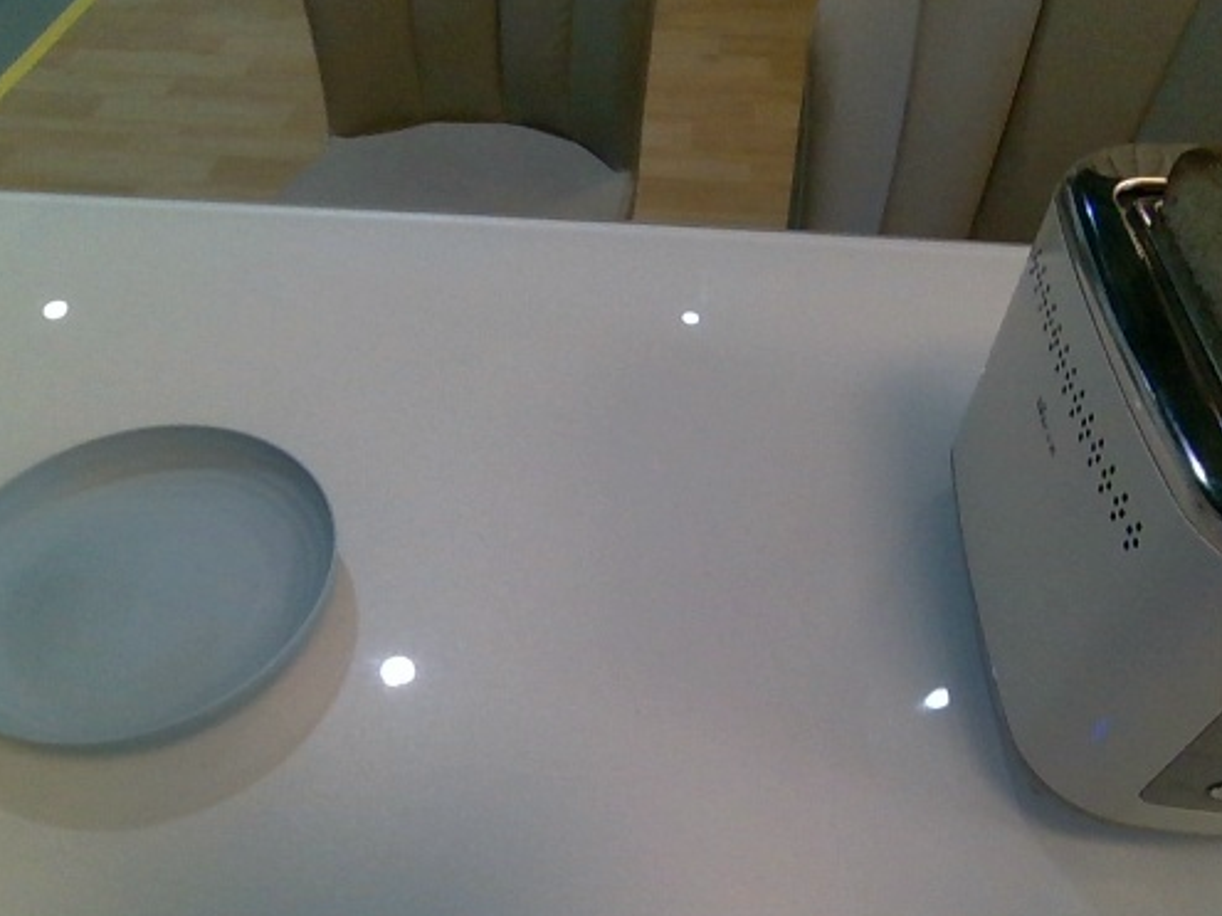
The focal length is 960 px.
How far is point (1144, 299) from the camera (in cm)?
36.3
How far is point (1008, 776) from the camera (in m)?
0.431
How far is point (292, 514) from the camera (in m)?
0.534
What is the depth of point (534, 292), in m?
0.702
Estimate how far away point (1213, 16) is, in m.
0.947
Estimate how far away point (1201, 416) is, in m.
0.317
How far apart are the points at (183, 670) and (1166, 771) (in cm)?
42.0
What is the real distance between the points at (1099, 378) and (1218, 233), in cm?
6.4
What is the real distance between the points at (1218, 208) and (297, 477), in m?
0.434
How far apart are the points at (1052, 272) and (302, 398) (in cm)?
46.5
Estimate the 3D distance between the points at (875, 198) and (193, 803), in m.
1.012
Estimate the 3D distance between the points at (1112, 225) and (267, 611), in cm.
42.1
